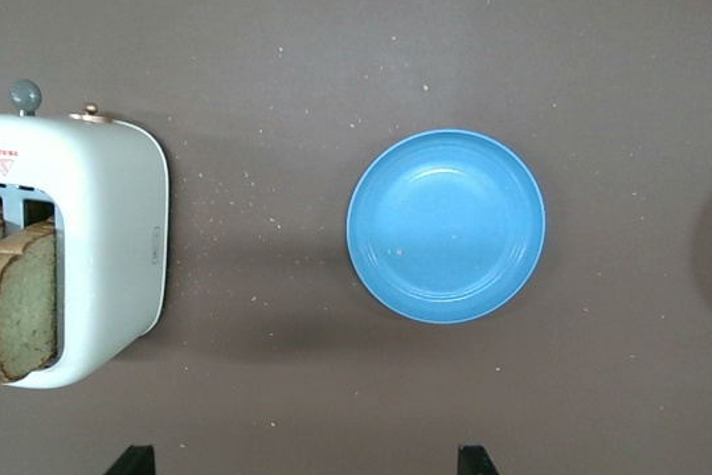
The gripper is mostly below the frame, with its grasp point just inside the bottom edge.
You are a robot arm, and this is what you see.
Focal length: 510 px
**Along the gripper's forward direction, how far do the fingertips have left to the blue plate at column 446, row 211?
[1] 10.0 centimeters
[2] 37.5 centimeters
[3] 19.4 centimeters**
2

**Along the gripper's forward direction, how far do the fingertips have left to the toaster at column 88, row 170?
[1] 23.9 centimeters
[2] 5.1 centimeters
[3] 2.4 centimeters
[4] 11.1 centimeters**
1

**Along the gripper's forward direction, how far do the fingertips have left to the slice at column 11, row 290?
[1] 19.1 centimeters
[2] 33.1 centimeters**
1

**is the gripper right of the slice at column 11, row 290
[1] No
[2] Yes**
2

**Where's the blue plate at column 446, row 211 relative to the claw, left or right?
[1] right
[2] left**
1

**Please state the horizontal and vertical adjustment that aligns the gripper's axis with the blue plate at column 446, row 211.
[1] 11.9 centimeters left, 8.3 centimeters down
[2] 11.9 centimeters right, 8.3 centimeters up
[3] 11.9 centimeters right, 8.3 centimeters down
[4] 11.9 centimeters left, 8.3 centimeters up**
2

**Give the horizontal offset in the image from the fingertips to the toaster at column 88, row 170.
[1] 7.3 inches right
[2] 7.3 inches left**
2

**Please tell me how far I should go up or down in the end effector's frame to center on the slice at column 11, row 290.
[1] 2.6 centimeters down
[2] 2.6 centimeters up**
2

